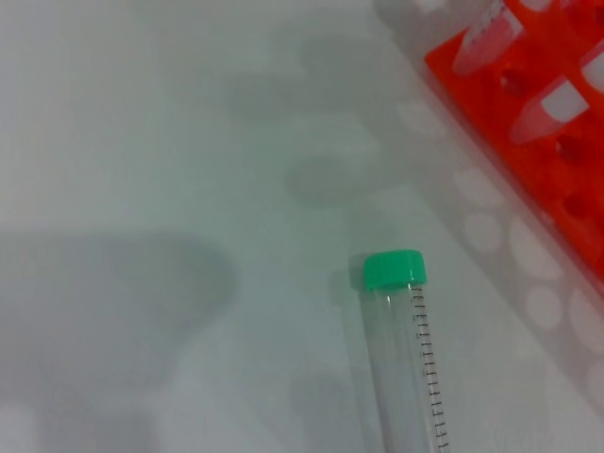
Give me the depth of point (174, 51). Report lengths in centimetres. 20.0 cm.
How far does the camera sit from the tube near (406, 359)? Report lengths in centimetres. 19.1 cm.
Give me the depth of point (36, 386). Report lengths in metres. 0.157 m.
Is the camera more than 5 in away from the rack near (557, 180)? Yes.
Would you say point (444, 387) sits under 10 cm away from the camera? No.
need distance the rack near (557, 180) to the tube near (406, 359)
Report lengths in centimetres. 9.6 cm.
